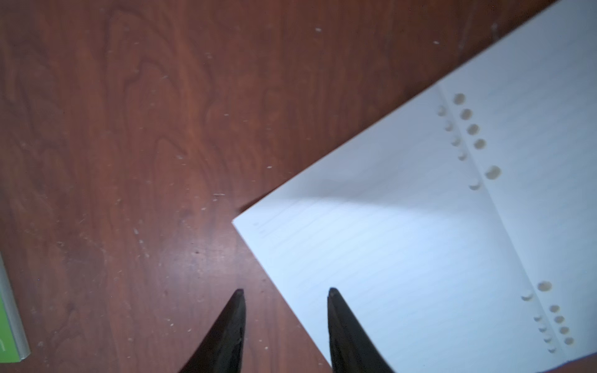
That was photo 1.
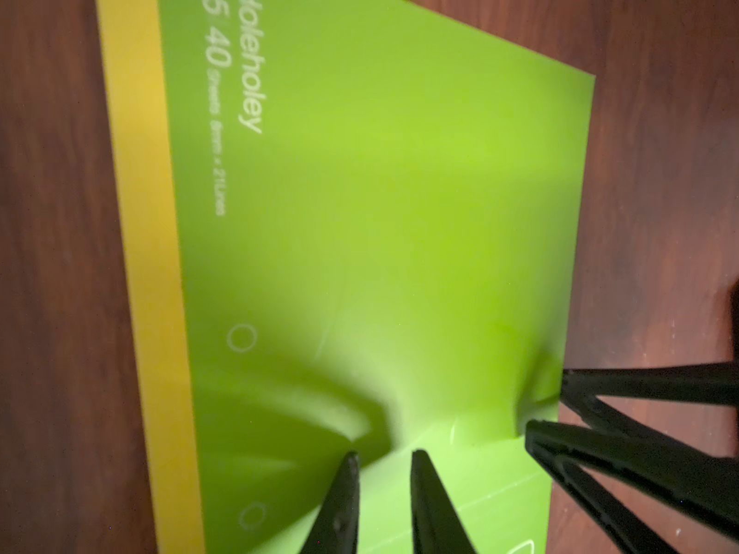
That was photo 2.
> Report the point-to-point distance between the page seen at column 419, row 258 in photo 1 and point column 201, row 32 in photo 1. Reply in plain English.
They're about 20 cm apart.
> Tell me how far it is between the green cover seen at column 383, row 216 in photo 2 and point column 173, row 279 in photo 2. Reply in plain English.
Straight line: 6 cm.
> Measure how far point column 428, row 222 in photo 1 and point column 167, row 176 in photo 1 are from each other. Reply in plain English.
I get 18 cm.
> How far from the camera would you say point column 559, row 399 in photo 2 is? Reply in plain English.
Somewhere near 14 cm.
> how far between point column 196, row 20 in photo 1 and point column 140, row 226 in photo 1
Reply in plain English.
13 cm
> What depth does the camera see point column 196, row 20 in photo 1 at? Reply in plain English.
Approximately 12 cm.
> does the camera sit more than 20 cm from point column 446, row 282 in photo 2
No
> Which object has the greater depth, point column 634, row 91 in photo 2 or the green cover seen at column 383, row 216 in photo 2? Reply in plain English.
That would be point column 634, row 91 in photo 2.
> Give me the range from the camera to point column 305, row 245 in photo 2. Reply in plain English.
The depth is 9 cm.
